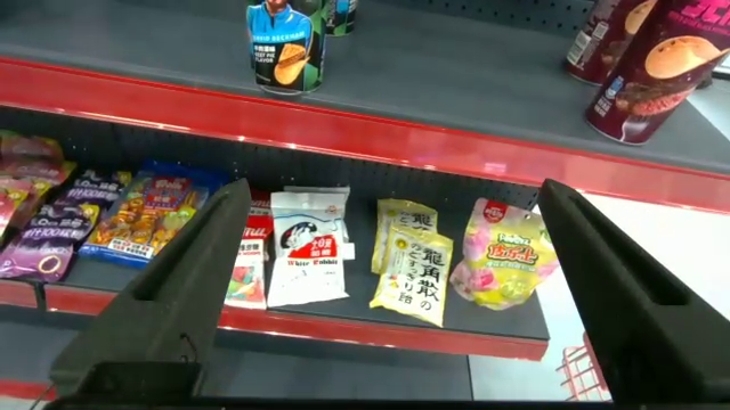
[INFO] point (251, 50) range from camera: 0.322 meters.
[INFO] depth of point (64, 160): 0.795 meters.
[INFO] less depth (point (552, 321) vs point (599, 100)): Point (599, 100).
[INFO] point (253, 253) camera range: 0.671 meters.
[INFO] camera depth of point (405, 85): 0.385 meters.
